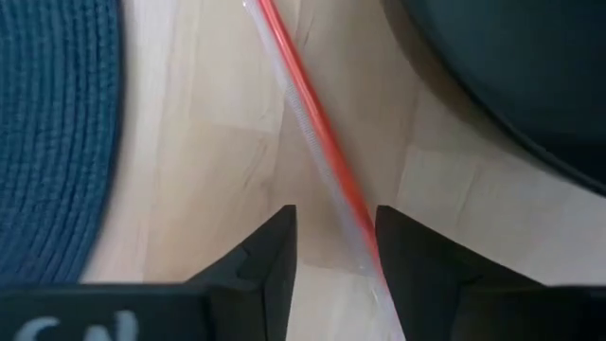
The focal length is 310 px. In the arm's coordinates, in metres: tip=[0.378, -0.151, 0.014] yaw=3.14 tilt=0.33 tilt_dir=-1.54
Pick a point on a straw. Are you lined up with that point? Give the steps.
Straw: pixel (322, 142)
Spot straight below the gripper: (326, 210)
Offset right in the picture ≈ -0.003 m
Offset up in the picture ≈ 0.028 m
Picture right, in the arm's axes = (cos(yaw), sin(yaw)) = (cos(3.14), sin(3.14)) = (-1.000, 0.002)
Picture up, in the arm's axes = (-sin(yaw), cos(yaw)) = (-0.002, -1.000)
Move = offset right × picture right + offset up × picture up = -0.003 × (-1.000, 0.002) + 0.028 × (-0.002, -1.000) = (0.003, -0.028) m
Target = tip + move = (0.378, -0.151) + (0.003, -0.028) = (0.381, -0.179) m
Distance to move = √(0.003² + (-0.028)²) = 0.028 m
Lined up (within 0.02 m)? 0.028 ≥ 0.02, so no
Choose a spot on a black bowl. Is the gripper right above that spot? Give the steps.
Black bowl: pixel (530, 77)
Spot straight below the gripper: (326, 210)
Offset right in the picture ≈ 0.075 m
Offset up in the picture ≈ 0.052 m
Picture right, in the arm's axes = (cos(yaw), sin(yaw)) = (cos(3.14), sin(3.14)) = (-1.000, 0.002)
Picture up, in the arm's axes = (-sin(yaw), cos(yaw)) = (-0.002, -1.000)
Move = offset right × picture right + offset up × picture up = 0.075 × (-1.000, 0.002) + 0.052 × (-0.002, -1.000) = (-0.075, -0.052) m
Target = tip + move = (0.378, -0.151) + (-0.075, -0.052) = (0.303, -0.203) m
Distance to move = √((-0.075)² + (-0.052)²) = 0.091 m
Lined up (within 0.02 m)? 0.091 ≥ 0.02, so no
